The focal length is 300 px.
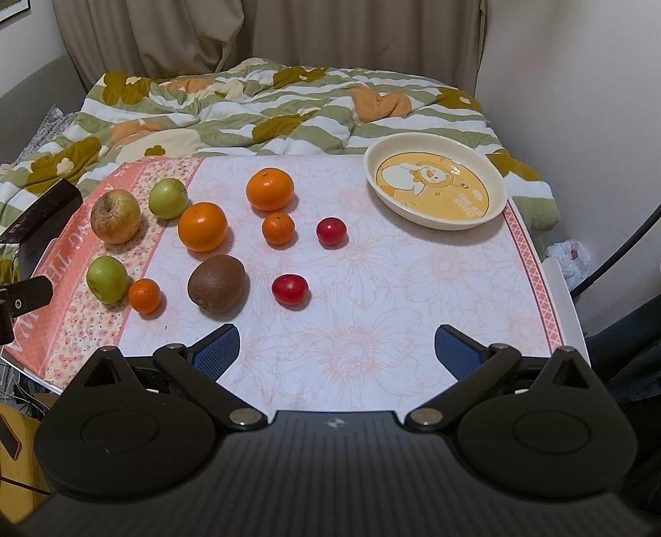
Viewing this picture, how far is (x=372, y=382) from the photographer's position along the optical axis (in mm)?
248

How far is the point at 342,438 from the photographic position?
5.1 cm

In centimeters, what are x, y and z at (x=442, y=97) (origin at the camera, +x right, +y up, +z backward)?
(40.8, 59.0, -100.7)

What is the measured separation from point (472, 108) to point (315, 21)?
0.82 m

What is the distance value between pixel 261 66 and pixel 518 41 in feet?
3.52

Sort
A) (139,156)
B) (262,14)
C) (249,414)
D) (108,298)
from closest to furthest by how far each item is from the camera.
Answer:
(249,414) → (108,298) → (139,156) → (262,14)

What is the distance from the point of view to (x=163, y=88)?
92.8cm

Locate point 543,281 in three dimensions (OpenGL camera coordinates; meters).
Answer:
(0.238, -0.032, -0.293)

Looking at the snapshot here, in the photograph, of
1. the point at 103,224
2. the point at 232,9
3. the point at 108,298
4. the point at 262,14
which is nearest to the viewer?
the point at 108,298

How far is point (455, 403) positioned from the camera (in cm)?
6.1

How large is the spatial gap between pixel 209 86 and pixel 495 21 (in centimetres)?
121.6

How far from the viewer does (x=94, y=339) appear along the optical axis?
0.26 meters

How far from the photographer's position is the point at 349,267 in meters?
0.33

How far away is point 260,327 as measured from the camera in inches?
11.03

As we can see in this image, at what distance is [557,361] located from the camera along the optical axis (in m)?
0.07

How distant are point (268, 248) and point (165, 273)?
125 mm

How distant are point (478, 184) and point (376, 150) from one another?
158mm

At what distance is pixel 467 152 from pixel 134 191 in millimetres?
525

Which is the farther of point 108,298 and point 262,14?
point 262,14

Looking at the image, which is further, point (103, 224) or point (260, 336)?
point (103, 224)

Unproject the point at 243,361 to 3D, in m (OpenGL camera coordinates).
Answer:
(-0.082, -0.096, -0.258)

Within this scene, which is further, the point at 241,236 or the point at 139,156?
the point at 139,156

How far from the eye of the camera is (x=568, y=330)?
24.7 centimetres
